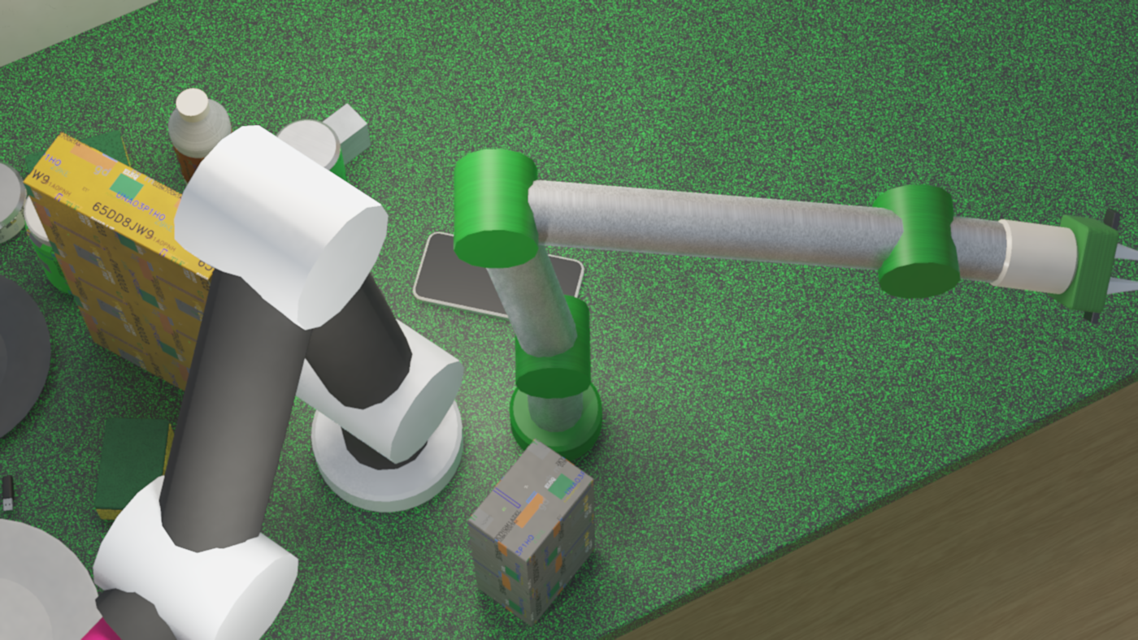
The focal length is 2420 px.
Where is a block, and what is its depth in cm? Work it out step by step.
Location: (349, 131)
Edge pixels: (333, 113), (361, 151)
Span in the image = √((361 − 333)² + (151 − 113)²) = 47 px
Physical span ≈ 4.8 cm
Distance = focal length × physical span ÷ span in the image = 2420 × 4.8 ÷ 47 = 247.1 cm
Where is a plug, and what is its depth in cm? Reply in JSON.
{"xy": [7, 493], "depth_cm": 227.9}
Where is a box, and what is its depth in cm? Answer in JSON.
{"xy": [533, 532], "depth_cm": 208.1}
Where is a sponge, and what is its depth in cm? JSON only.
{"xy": [130, 461], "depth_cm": 226.8}
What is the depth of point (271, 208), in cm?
175.4
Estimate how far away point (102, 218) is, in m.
2.055
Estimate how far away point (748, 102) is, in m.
2.467
